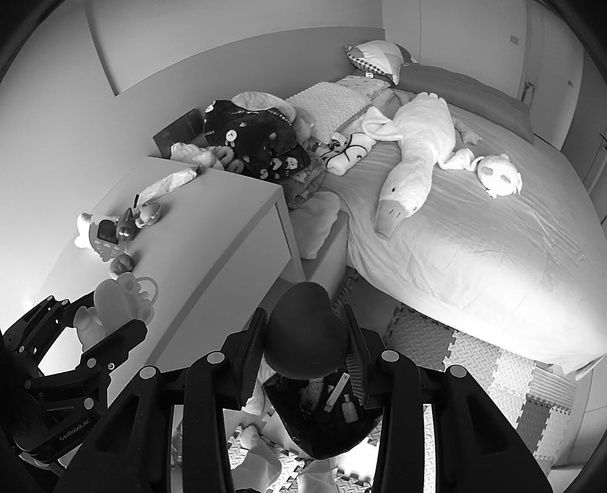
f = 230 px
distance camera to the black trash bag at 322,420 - 693 millimetres
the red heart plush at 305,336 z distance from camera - 92 millimetres
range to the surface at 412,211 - 588 millimetres
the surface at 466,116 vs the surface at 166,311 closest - The surface at 166,311
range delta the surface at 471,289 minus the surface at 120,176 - 139 millimetres
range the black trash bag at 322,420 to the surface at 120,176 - 1023 millimetres
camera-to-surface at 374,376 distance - 71 millimetres
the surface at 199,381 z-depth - 63 millimetres
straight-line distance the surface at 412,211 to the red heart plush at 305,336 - 600 millimetres
